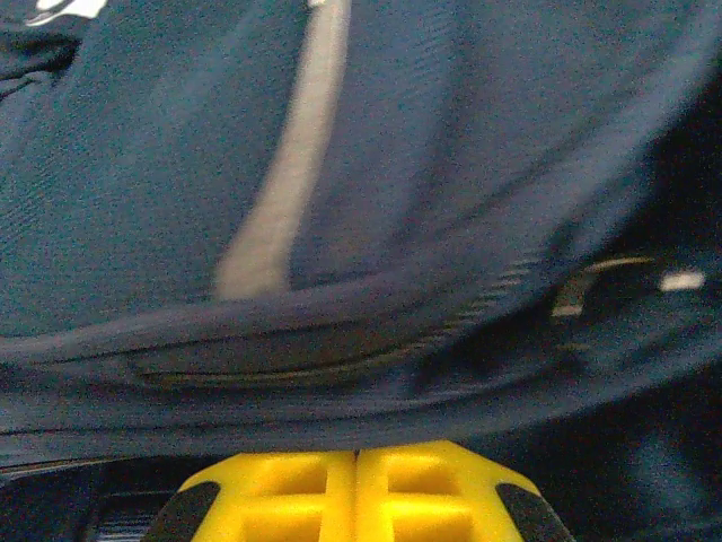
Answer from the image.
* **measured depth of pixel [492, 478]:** 2.6in
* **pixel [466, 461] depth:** 2.8in
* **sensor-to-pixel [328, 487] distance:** 2.5in
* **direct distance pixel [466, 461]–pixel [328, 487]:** 0.9in
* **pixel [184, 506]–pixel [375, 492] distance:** 1.0in
